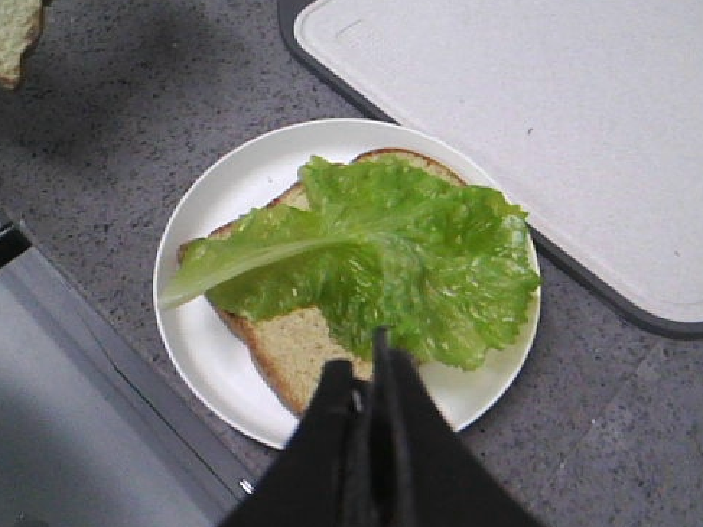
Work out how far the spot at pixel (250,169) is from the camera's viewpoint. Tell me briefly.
The spot at pixel (250,169) is at a depth of 379 mm.
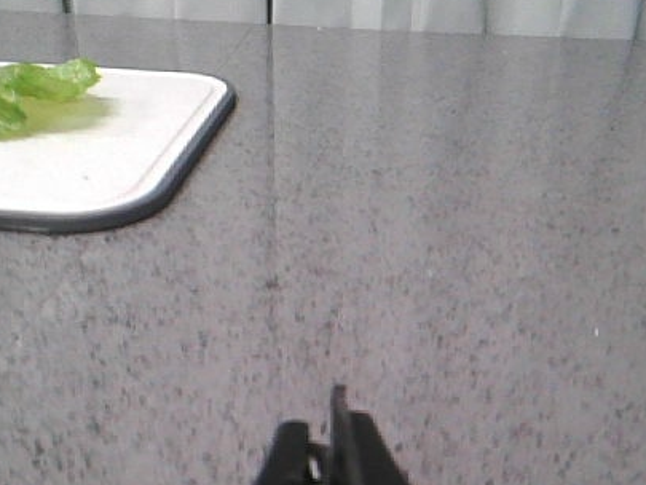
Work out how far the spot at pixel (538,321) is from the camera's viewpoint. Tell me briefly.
The spot at pixel (538,321) is at a depth of 300 mm.
